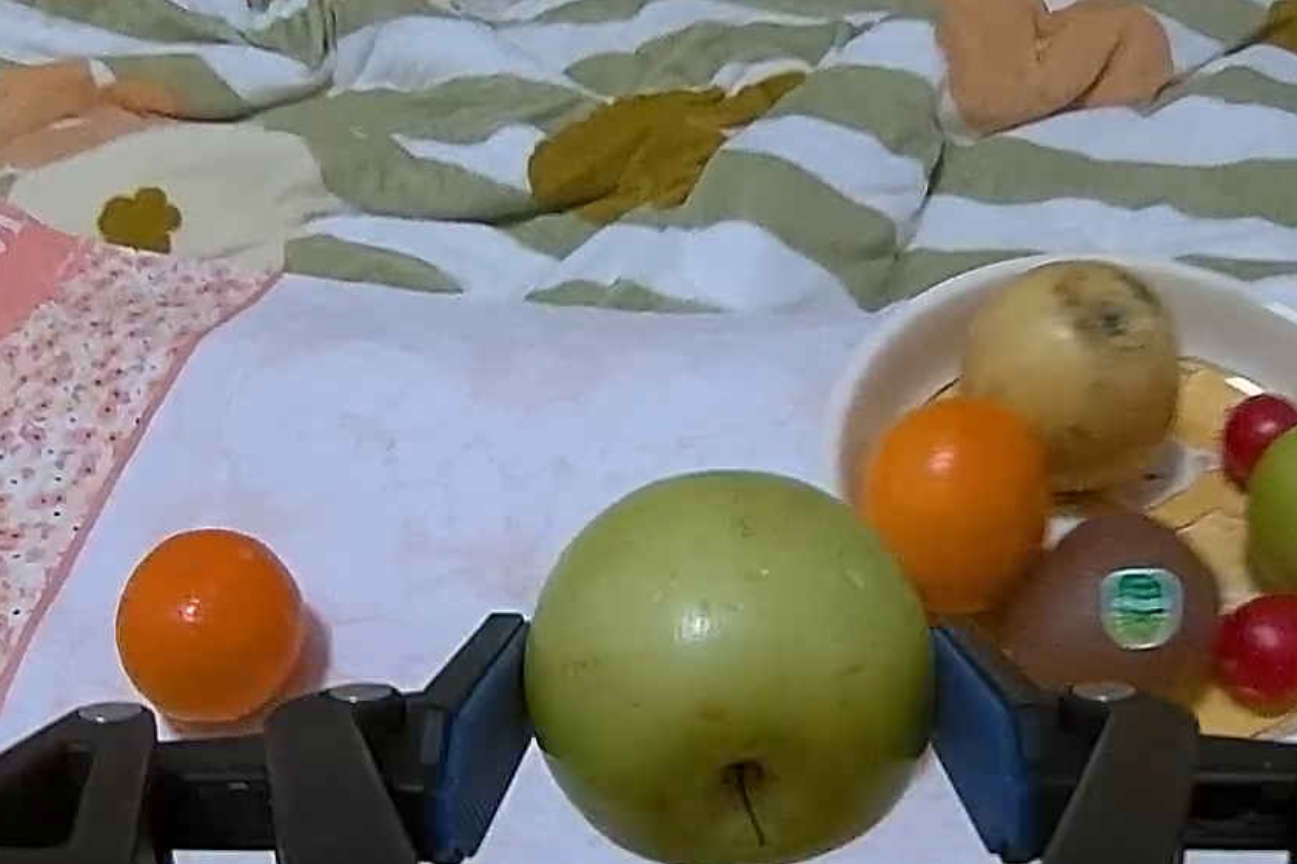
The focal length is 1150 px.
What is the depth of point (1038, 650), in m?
0.280
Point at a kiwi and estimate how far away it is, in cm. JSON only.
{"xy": [1125, 602], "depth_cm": 27.3}
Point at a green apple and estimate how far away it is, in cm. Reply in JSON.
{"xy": [732, 664], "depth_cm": 11.9}
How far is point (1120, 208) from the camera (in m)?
0.788
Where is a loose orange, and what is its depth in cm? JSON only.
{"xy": [208, 626], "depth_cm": 29.0}
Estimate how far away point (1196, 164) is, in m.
0.813
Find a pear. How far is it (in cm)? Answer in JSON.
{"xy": [1074, 353], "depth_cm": 32.1}
